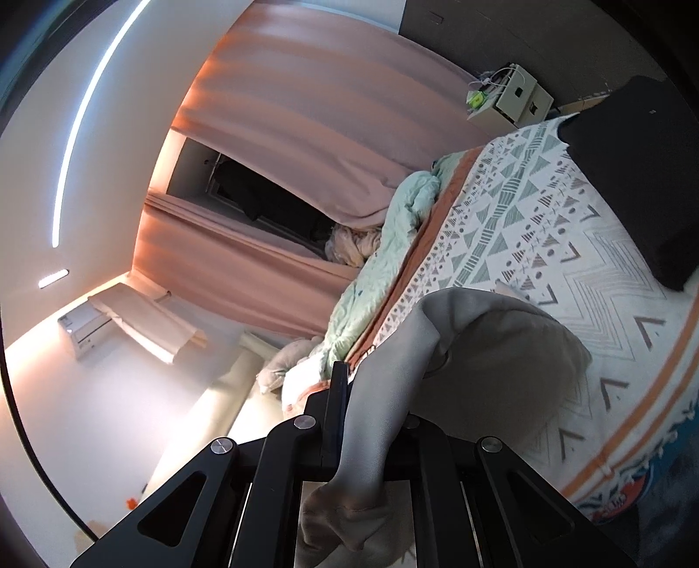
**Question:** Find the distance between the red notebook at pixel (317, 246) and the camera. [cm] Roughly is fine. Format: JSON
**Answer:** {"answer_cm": null}

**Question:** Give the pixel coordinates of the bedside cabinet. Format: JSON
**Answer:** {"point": [511, 101]}

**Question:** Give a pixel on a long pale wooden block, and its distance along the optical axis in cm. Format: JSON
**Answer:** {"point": null, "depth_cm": null}

